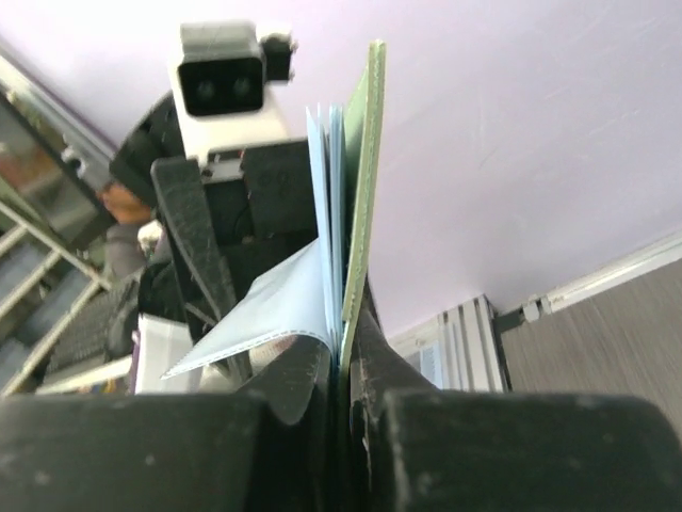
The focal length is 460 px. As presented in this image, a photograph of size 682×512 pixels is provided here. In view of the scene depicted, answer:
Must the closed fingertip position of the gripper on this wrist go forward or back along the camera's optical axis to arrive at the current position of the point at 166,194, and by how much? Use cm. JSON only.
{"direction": "forward", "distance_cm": 6.7}

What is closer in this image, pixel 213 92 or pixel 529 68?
pixel 213 92

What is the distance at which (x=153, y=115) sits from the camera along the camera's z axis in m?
0.29

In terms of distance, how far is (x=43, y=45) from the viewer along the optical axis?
59.6 cm

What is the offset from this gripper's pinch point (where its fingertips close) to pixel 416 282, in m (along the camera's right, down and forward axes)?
(0.127, 0.024, 0.626)

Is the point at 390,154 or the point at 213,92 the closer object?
the point at 213,92

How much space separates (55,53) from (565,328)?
2.510ft

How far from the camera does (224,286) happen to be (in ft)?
0.68

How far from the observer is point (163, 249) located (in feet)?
1.09

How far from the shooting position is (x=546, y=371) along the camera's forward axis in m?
0.59

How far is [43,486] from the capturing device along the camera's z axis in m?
0.03

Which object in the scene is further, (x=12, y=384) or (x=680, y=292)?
(x=12, y=384)

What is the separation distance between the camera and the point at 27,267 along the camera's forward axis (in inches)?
144.44

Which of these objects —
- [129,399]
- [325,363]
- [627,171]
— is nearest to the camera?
[129,399]

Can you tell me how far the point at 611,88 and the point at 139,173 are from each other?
21.44 inches

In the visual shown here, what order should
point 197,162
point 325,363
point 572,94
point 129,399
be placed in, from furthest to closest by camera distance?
point 572,94, point 197,162, point 325,363, point 129,399

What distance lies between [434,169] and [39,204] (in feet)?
1.96

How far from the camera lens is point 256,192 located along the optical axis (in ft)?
0.79

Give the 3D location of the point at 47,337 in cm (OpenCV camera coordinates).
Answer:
(-222.9, 62.1, 350.7)

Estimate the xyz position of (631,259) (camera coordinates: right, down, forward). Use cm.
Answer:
(42.3, 0.6, 65.8)

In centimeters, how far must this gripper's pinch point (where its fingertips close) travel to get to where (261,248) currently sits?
10.8

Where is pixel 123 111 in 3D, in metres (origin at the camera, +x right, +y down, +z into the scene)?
(-0.299, -0.199, 0.639)

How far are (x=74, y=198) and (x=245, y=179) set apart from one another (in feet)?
1.46

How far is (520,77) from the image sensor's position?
558mm

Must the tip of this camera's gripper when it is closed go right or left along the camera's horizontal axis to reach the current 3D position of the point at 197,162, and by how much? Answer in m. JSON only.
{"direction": "left", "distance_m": 0.068}

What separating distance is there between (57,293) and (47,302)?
0.11 m

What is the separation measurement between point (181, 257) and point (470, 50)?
0.47m
